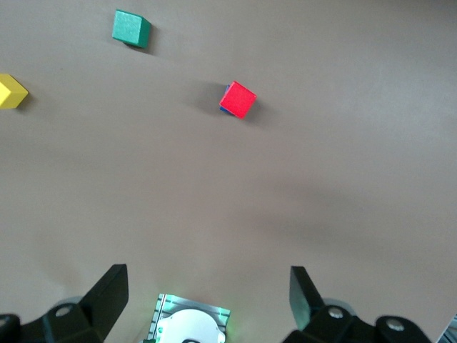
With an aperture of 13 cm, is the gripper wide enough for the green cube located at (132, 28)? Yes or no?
Yes.
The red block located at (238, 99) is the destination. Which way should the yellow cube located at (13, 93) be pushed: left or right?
Right.
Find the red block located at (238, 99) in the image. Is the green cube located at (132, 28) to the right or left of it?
Left.
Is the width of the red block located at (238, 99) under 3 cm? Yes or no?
No.
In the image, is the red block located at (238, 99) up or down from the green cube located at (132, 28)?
Down.
